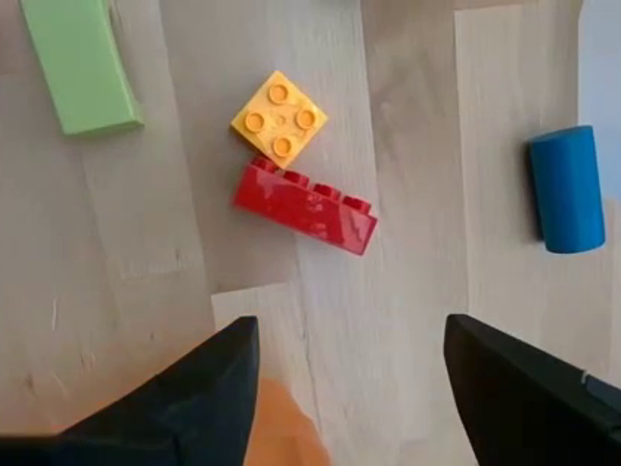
With the gripper camera view in mind, would the yellow square brick at (282, 115) be wider than 10 mm?
Answer: Yep
Which way does the blue cylinder need to move, left or right, to be horizontally centred in the photo?
Answer: left
To bring the blue cylinder to the yellow square brick at (282, 115), is the motion to the right or to the left in the image?
Answer: left
Starting from the yellow square brick at (282, 115), which way in the image do you go to reach the red brick at (307, 208): up or down?
Answer: down
quick one: in the image, would the yellow square brick at (282, 115) go down or up to get to the blue cylinder?
Answer: down
Which side of the image would the red brick at (307, 208) move toward on its way to the blue cylinder, the left or the right?
Answer: right
